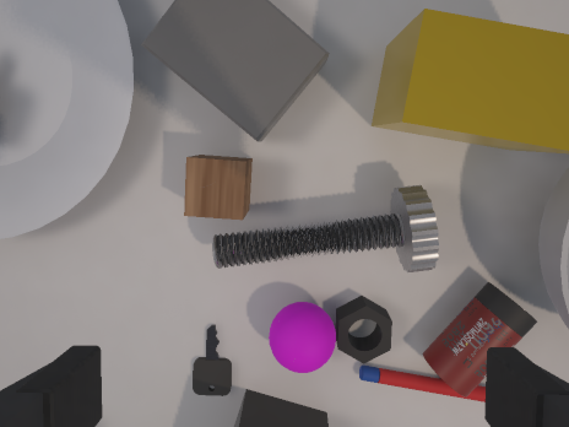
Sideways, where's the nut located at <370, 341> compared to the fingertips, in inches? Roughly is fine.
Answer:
It comes to 2 in right.
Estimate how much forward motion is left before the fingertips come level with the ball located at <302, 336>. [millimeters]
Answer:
Still 113 mm.
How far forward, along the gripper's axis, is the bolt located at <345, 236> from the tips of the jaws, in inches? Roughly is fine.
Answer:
Approximately 5 in.
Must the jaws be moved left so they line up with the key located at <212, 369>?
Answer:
Yes
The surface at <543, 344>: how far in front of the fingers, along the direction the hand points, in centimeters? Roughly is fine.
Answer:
15 cm more.
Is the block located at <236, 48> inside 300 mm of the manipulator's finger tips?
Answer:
Yes
